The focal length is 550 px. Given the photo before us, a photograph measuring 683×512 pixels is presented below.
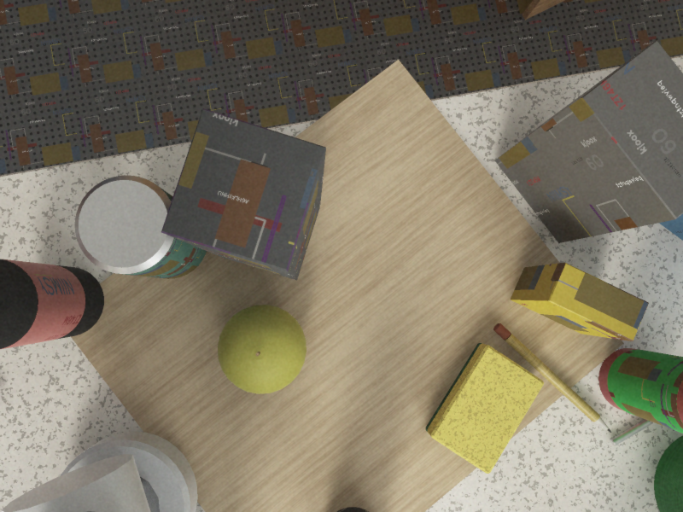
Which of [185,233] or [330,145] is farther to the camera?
[330,145]

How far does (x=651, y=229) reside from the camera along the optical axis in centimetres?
50.7

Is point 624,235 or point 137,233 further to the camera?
point 624,235

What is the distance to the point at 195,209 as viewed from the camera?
0.282 meters

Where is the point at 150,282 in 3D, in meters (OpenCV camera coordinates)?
(-0.166, 0.023, 0.477)

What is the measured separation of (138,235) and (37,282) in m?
0.077

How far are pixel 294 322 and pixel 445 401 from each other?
0.151 m

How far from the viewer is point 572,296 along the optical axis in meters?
0.414

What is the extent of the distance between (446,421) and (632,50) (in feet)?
3.763

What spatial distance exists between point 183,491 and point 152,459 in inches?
1.38

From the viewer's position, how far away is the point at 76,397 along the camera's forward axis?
0.469m

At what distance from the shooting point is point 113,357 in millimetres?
471

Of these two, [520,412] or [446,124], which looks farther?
[446,124]

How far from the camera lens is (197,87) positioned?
118.4cm

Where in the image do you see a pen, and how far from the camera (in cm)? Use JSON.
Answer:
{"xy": [550, 375], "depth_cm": 48.2}

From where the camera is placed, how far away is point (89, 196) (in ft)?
1.177

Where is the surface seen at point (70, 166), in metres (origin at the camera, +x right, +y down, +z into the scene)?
(-0.239, -0.079, 0.482)

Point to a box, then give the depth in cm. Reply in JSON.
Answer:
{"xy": [580, 301], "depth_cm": 41.4}

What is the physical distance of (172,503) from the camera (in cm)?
43.2
